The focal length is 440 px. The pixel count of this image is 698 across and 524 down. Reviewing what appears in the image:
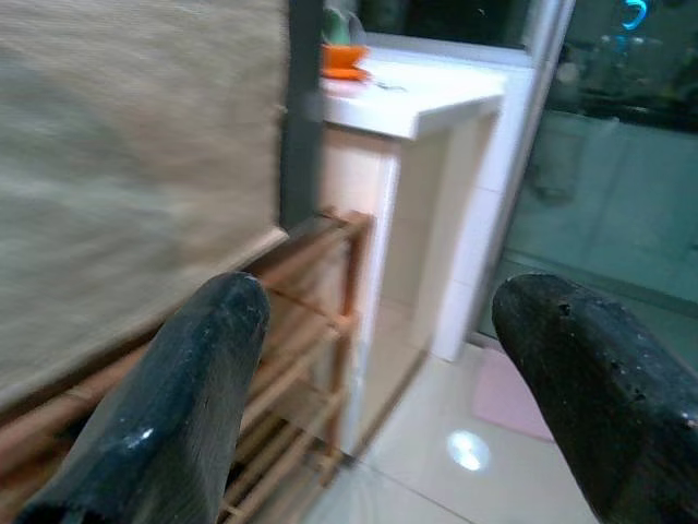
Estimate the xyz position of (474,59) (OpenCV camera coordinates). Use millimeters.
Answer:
(313, -471, 1057)

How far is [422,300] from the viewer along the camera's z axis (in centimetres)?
102.4

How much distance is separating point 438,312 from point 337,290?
55.8 cm

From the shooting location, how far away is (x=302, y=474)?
891 mm

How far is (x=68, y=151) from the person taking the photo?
27.1 centimetres

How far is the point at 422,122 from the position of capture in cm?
62.3

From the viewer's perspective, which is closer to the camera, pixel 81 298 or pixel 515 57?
pixel 81 298

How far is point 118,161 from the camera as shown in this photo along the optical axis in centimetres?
30.1

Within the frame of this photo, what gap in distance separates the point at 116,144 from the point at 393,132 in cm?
39.9

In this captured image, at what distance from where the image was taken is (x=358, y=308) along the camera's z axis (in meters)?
0.767

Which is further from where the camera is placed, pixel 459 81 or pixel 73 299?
pixel 459 81

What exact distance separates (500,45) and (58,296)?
1.087 m

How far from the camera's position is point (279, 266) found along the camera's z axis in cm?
52.1

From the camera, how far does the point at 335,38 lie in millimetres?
882

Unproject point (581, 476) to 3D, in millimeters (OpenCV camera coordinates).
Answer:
(40, 38, 74)

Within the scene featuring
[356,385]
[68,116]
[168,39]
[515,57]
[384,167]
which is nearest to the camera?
[68,116]

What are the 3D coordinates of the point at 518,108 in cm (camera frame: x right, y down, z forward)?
(40.3, -33.9, 101.7)

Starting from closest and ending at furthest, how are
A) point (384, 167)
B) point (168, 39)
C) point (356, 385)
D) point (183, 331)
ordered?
1. point (183, 331)
2. point (168, 39)
3. point (384, 167)
4. point (356, 385)

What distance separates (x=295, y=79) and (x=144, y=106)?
0.629ft

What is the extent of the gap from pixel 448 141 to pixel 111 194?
65.6cm

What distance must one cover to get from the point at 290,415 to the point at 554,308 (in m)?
0.758

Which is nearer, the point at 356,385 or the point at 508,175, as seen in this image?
the point at 356,385

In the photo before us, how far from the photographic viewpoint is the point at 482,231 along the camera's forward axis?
3.749 ft
